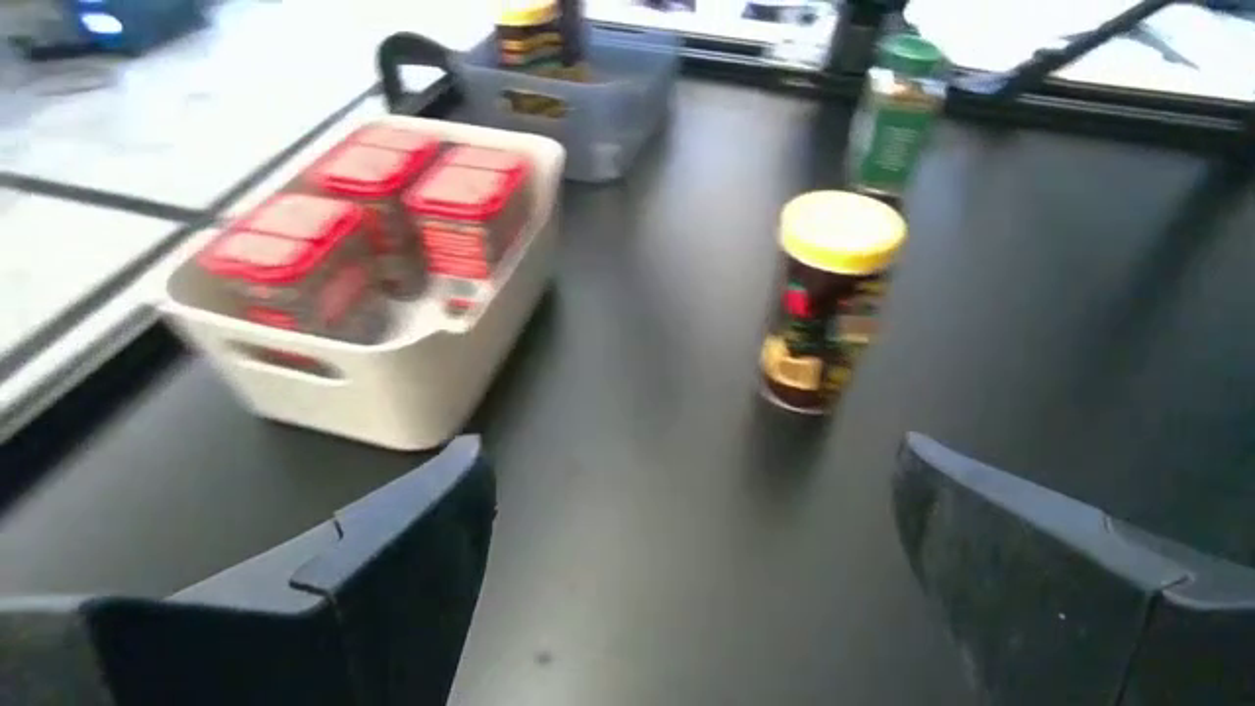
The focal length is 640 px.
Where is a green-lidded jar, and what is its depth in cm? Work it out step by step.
Position in the image: (904, 95)
Opposite edges: (861, 105), (932, 127)
Size in the image = √((932 − 861)² + (127 − 105)²) = 74 px
Physical size ≈ 5.3 cm
Depth = focal length × physical size / size in the image = 640 × 5.3 / 74 = 45.8 cm
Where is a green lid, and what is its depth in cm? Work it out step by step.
Position in the image: (912, 57)
Opposite edges: (879, 46), (943, 64)
Size in the image = √((943 − 879)² + (64 − 46)²) = 66 px
Physical size ≈ 4.4 cm
Depth = focal length × physical size / size in the image = 640 × 4.4 / 66 = 42.7 cm
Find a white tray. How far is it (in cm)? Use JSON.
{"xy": [402, 391], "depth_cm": 28.6}
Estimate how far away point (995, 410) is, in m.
0.345
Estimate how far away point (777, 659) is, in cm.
25.4
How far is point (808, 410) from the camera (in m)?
0.342
